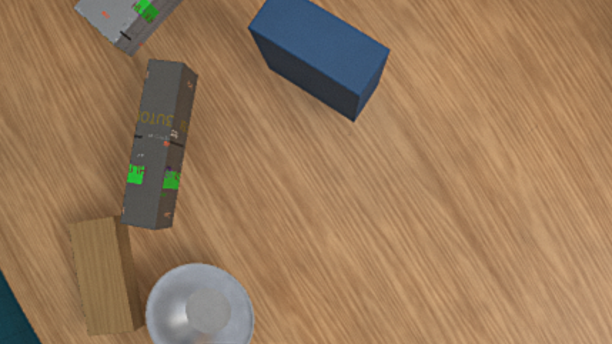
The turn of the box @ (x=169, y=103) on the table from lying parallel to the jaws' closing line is 81°.
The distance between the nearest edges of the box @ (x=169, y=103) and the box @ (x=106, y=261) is 1.3 cm.
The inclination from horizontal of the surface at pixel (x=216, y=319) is 0°.
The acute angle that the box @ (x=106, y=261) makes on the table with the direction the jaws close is 79°.
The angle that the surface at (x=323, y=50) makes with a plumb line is 90°.
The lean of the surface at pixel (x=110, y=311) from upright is 90°.
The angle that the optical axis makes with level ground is 86°.
